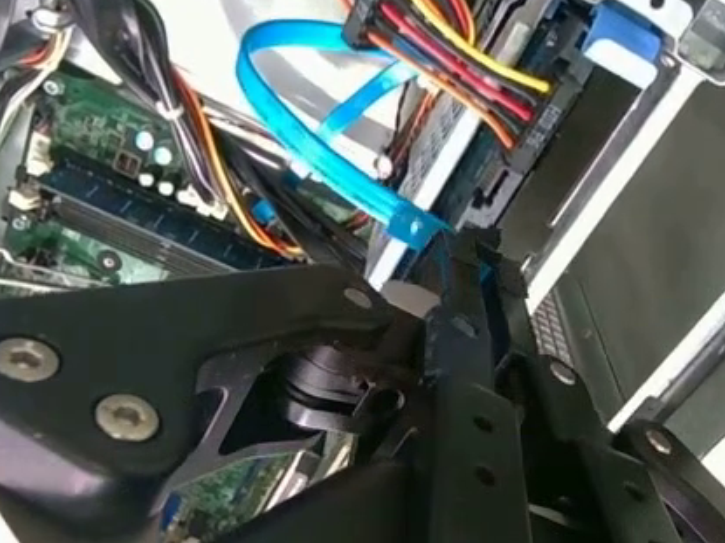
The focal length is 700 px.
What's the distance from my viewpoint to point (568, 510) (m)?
~0.093 m
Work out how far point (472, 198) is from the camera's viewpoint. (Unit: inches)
~7.1 in
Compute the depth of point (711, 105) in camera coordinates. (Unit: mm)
~262 mm
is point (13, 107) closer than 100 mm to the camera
No
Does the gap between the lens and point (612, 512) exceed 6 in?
No
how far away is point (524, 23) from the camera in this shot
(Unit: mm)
~170 mm
